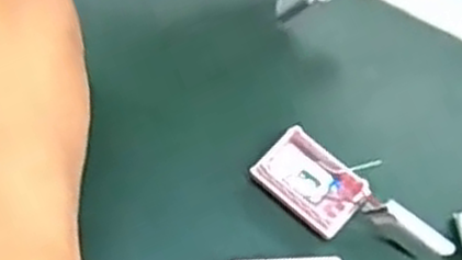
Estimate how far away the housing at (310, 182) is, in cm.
28.5
